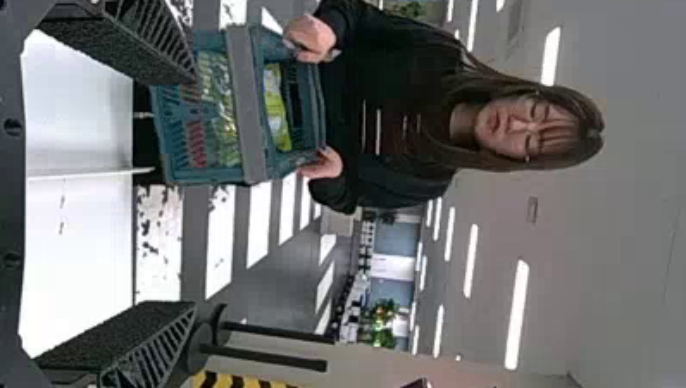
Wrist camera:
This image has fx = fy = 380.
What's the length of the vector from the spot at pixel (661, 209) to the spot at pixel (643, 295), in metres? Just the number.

0.51

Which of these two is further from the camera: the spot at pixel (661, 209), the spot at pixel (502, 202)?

spot at pixel (502, 202)

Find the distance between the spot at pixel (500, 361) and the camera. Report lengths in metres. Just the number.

4.40

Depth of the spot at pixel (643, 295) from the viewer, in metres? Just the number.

2.17

